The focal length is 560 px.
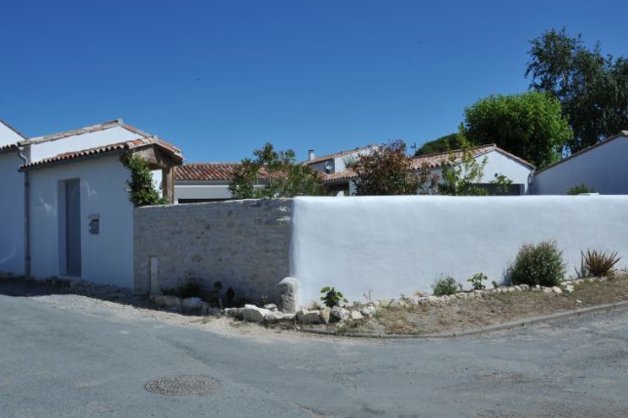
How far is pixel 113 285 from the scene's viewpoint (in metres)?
14.2

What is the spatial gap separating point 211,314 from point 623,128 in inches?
1429

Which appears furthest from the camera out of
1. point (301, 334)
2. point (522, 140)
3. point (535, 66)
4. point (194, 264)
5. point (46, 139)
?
point (535, 66)

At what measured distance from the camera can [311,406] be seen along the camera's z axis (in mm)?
5758

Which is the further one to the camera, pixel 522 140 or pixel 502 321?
pixel 522 140

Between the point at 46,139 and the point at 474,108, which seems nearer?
the point at 46,139

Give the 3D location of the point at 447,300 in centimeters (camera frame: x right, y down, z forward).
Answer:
(257, 176, 1099)

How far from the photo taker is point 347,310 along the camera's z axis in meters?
9.96

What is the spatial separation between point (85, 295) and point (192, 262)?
3385 mm

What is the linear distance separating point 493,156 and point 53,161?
18.3 m

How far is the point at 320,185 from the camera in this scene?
47.4ft

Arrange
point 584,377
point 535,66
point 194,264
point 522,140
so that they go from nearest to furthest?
point 584,377 → point 194,264 → point 522,140 → point 535,66

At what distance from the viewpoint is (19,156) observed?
17233 mm

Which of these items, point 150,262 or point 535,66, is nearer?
point 150,262

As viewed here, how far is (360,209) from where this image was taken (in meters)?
10.8

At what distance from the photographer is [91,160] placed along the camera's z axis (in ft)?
48.6

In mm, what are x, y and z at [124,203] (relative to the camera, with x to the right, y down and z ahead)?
(-4664, -152, 13921)

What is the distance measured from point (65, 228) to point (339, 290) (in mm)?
9394

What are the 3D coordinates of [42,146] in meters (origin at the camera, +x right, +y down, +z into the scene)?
(-8.41, -1.94, 17.48)

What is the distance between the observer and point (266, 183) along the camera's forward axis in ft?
48.8

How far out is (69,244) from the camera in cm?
1613

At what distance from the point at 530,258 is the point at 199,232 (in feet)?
23.9

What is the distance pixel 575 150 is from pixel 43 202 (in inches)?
1388
